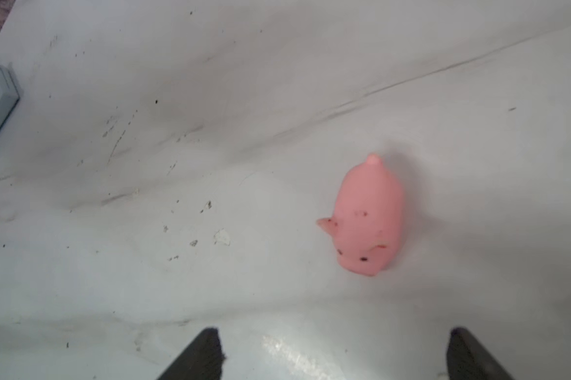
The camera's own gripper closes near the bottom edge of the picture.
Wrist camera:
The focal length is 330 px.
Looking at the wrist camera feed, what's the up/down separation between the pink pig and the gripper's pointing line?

up by 0.5 cm

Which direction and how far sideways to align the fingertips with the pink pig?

right by 1.2 cm

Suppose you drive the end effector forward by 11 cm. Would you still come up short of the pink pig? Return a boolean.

false

